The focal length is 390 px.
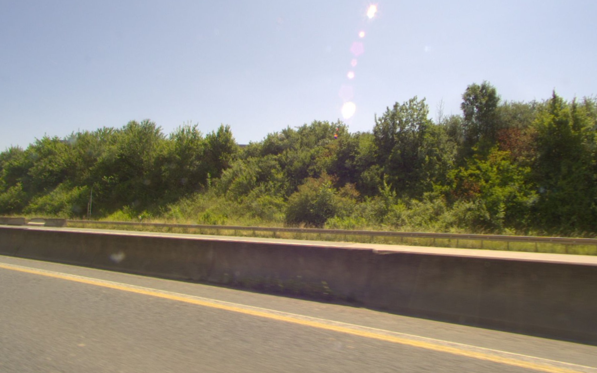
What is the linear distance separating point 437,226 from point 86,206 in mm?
47149

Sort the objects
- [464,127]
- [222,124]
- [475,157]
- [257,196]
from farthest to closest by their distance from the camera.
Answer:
[222,124]
[257,196]
[464,127]
[475,157]

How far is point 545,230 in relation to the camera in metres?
23.2

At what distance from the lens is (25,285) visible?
7365 mm

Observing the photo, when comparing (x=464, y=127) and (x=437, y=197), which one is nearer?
(x=437, y=197)

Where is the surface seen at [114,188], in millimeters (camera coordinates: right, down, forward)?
(-25338, 246, 55529)

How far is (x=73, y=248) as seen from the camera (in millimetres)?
10616

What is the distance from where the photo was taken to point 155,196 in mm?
48389

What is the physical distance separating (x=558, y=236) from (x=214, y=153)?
39.9 metres

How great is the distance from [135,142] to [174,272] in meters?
48.5

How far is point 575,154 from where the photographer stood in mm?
25742

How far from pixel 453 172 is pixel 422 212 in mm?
3993

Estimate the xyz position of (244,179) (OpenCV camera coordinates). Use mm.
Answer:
(-5600, -693, 41614)

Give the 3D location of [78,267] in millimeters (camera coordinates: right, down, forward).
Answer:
(-5157, 1835, 9435)

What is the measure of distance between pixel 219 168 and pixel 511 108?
3228cm

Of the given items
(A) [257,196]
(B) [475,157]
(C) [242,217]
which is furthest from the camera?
(A) [257,196]

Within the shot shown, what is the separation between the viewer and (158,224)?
3713 cm

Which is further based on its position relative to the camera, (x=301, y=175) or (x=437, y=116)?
(x=301, y=175)

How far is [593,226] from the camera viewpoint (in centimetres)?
2235

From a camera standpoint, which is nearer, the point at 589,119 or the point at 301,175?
the point at 589,119

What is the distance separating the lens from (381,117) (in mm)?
37525

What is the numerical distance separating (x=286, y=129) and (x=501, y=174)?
2538cm

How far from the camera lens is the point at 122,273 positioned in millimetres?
8721
